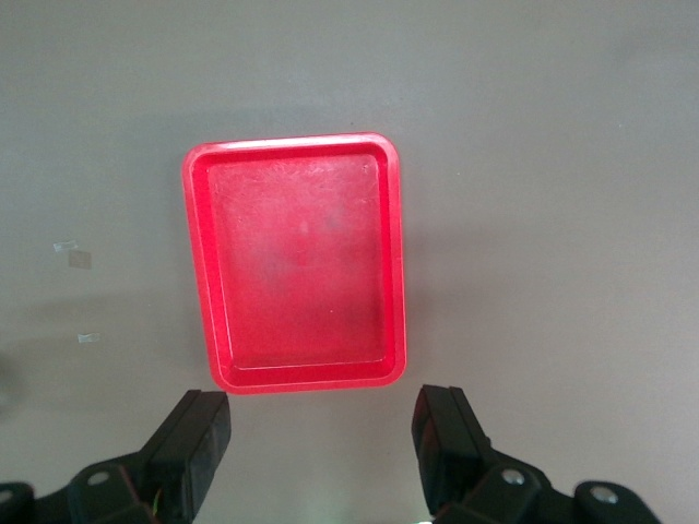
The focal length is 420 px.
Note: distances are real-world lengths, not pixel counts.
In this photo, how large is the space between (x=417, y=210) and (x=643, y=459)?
51.6cm

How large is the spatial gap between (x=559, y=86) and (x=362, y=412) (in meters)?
0.507

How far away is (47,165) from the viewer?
1.761ft

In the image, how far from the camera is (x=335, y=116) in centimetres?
52.6

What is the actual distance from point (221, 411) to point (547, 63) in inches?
21.20

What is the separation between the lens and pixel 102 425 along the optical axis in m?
0.616

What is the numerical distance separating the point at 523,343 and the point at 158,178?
0.540 meters

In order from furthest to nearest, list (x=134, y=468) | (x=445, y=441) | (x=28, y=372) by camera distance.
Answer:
(x=28, y=372) → (x=445, y=441) → (x=134, y=468)

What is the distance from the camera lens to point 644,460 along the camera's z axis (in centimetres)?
63.3

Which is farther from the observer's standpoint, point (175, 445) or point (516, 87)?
point (516, 87)

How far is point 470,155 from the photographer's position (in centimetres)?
53.7

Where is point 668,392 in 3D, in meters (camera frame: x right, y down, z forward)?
(0.461, 0.187, 0.609)

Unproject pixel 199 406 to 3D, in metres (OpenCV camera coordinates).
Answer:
(-0.071, 0.067, 0.196)

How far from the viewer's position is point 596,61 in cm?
51.3

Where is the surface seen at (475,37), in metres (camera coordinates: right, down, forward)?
(0.149, -0.274, 0.507)

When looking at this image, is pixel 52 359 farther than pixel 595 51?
Yes

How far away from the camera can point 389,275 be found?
55.6cm

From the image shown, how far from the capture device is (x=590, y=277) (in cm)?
57.2

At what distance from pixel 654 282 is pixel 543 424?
9.99 inches

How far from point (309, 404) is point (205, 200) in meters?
0.319

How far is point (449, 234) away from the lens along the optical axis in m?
0.558

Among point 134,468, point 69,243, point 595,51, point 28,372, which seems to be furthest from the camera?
point 28,372

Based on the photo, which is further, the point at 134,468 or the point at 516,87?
the point at 516,87
